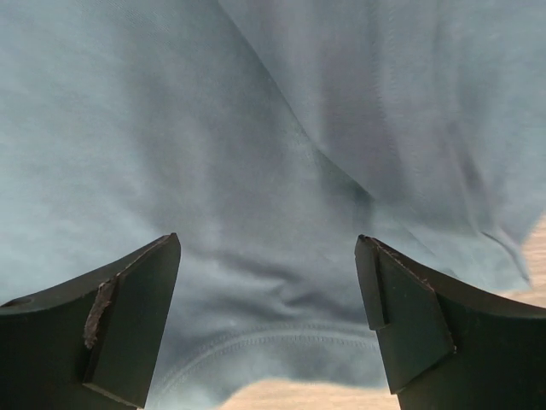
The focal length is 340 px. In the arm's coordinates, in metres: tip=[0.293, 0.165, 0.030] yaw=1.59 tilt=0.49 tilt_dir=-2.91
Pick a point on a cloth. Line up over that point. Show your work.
Cloth: at (270, 131)
Spot straight below the gripper: (272, 229)
Error right in the image: about -0.001 m
Error up in the image: about 0.047 m
Image right, in the arm's axes = (cos(yaw), sin(yaw)) = (cos(1.59), sin(1.59)) = (-0.019, 1.000)
Image up, in the arm's axes = (-sin(yaw), cos(yaw)) = (-1.000, -0.019)
Move = error right * image right + error up * image up = -0.001 * (-0.019, 1.000) + 0.047 * (-1.000, -0.019) = (-0.047, -0.002) m
New position = tip + move = (0.293, 0.165) + (-0.047, -0.002) = (0.246, 0.163) m
Length of the move = sqrt((-0.047)^2 + (-0.002)^2) = 0.047 m
Lined up to begin with (within 0.02 m)? 0.047 >= 0.02, so no
